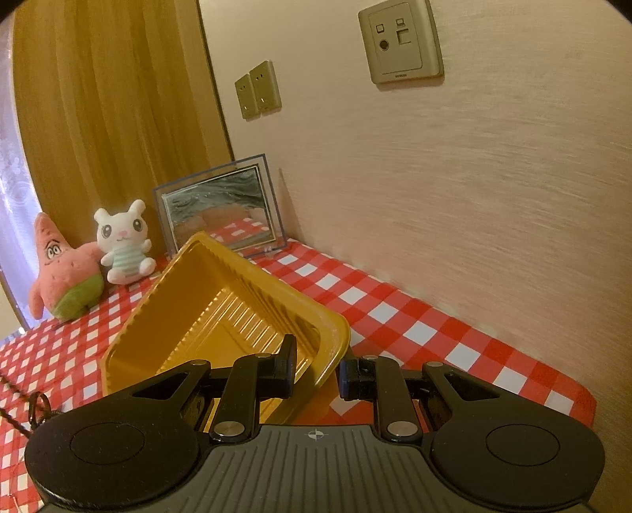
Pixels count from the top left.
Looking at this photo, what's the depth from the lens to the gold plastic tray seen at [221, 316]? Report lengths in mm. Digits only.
330
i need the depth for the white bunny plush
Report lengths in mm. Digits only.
539
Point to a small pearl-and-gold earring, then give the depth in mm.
not in this picture
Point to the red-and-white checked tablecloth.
[415, 328]
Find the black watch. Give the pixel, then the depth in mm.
not visible
